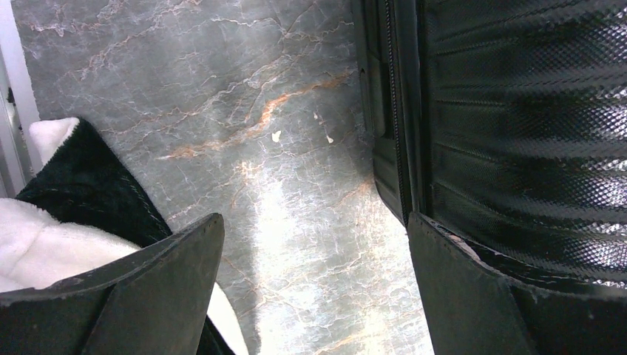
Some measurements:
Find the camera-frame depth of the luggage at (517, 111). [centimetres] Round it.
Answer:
The luggage at (517, 111) sits about 11 cm away.
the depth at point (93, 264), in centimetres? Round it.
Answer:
About 21 cm.
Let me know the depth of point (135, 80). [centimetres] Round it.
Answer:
Approximately 25 cm.
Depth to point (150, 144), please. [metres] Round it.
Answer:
0.27 m from the camera.
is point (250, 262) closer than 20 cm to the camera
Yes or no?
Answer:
No.
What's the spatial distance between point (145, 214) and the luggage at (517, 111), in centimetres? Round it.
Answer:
Approximately 27 cm.
